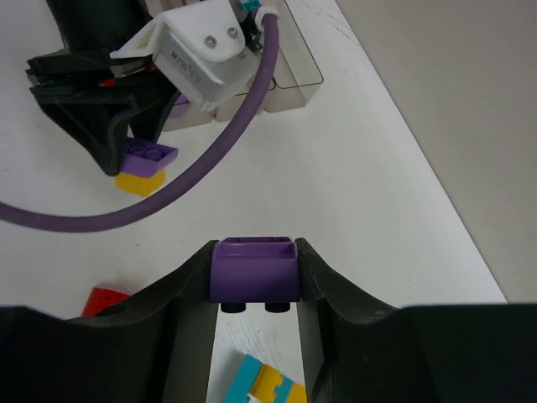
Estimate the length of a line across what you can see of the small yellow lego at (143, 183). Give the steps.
True size ≈ 4.0 cm
Edge pixels: (117, 185), (164, 182)
Size in the image = √((164 − 117)² + (185 − 182)²) = 47 px
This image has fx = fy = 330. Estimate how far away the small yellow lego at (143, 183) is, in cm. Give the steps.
Distance from the camera = focal length × true size ÷ size in the image = 330 × 4.0 ÷ 47 = 28.1 cm
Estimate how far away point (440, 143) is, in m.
0.54
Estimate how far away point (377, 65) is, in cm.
59.8
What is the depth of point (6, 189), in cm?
35.8
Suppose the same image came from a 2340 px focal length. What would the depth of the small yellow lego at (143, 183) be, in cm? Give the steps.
Distance from the camera = focal length × true size ÷ size in the image = 2340 × 4.0 ÷ 47 = 199.1 cm
